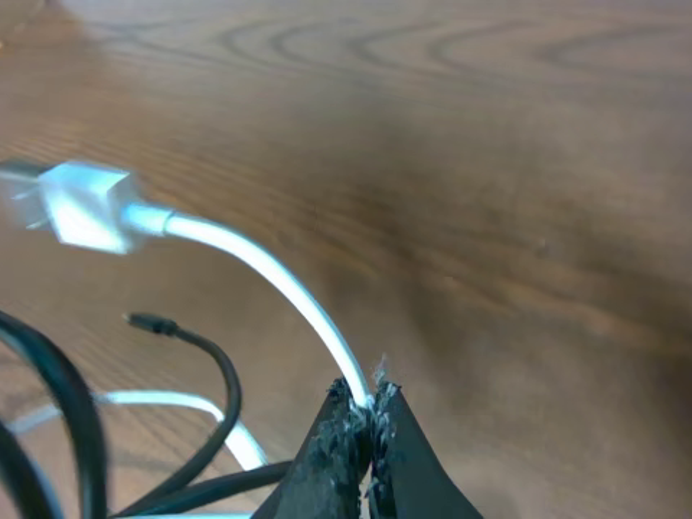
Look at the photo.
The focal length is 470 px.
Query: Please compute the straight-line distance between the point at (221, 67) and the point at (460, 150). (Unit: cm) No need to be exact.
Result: Around 34 centimetres.
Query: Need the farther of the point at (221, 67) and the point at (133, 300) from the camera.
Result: The point at (221, 67).
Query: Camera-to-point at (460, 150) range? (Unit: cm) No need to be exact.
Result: Around 39 centimetres.
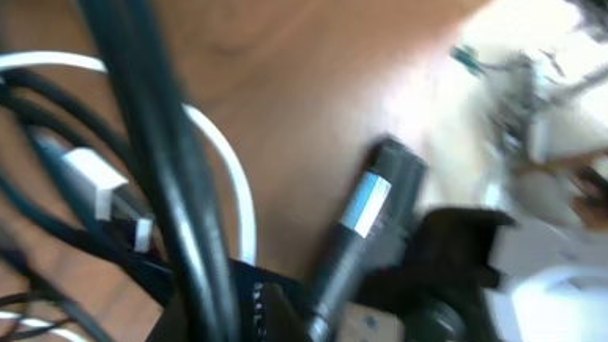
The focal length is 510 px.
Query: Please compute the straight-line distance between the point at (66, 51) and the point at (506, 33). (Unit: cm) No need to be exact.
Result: Around 271 centimetres.
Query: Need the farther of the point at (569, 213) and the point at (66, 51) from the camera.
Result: The point at (569, 213).
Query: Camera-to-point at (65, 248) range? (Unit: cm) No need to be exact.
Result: Around 35 centimetres.
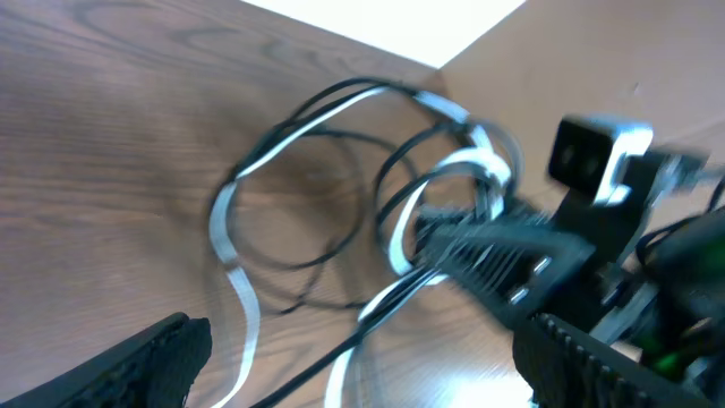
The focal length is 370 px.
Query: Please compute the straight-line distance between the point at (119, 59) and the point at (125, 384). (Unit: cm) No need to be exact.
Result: Around 47 centimetres.
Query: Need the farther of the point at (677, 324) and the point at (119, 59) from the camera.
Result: The point at (119, 59).
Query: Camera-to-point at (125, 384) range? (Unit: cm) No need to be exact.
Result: Around 6 centimetres.
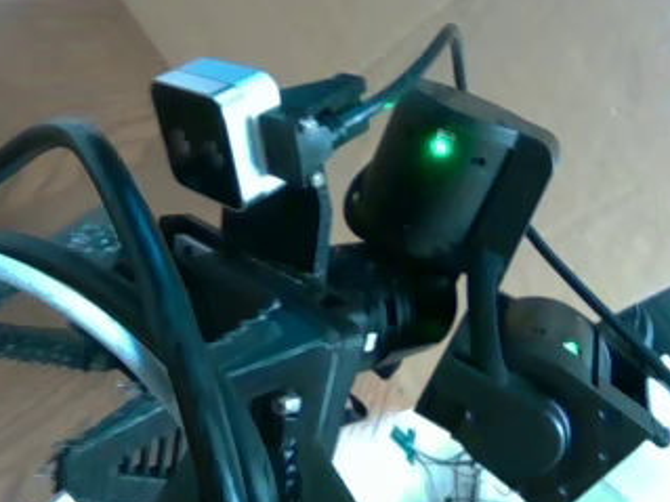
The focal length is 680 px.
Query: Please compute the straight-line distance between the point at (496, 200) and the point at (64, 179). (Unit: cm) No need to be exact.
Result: Around 49 centimetres.
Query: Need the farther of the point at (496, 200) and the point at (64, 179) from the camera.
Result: The point at (64, 179).
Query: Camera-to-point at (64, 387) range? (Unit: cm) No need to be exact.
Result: Around 52 centimetres.
